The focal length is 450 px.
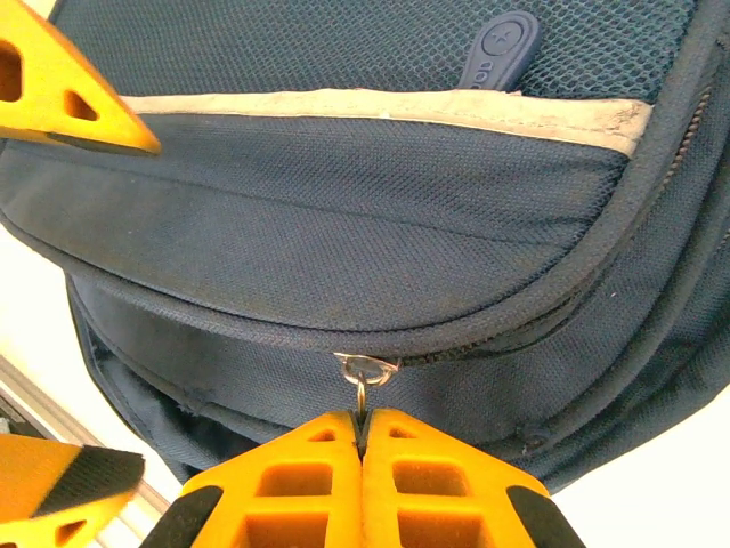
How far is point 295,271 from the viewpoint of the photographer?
10.0 cm

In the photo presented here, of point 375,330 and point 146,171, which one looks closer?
point 375,330

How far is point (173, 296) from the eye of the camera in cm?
10.8

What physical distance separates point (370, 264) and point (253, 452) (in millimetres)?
43

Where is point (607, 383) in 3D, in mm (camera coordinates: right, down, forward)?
(59, 27, 107)

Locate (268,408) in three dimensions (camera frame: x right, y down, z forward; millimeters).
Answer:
(-28, 41, 134)

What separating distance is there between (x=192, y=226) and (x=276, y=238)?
0.027 m

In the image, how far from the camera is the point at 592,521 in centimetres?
17.8

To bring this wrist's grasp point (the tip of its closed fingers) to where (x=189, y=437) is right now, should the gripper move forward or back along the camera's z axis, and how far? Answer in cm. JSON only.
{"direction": "forward", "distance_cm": 6.4}

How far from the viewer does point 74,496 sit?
0.103m

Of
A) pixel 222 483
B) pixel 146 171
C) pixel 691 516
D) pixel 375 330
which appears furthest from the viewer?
pixel 691 516

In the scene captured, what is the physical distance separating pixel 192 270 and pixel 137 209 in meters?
0.036

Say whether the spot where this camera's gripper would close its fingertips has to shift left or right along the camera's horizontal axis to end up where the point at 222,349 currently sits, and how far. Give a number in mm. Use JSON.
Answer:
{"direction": "left", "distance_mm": 44}

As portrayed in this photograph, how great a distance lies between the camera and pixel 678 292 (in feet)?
0.340

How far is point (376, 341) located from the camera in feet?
0.289

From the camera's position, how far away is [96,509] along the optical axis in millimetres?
102

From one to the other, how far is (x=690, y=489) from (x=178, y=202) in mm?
202

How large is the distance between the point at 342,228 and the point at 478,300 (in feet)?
0.110

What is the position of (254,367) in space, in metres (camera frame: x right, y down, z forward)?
(-0.032, 0.028, 0.133)

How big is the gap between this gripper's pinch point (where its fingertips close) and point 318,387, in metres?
0.033

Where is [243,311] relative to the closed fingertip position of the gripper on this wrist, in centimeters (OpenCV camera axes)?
(-2.7, -2.5, 0.5)

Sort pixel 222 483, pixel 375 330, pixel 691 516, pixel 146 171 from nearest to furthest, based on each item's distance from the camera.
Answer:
1. pixel 222 483
2. pixel 375 330
3. pixel 146 171
4. pixel 691 516

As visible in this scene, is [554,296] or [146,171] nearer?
[554,296]

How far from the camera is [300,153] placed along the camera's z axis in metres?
0.106

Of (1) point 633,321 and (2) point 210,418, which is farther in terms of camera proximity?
(2) point 210,418

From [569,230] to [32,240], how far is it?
157 millimetres

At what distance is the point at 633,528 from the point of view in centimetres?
17.2
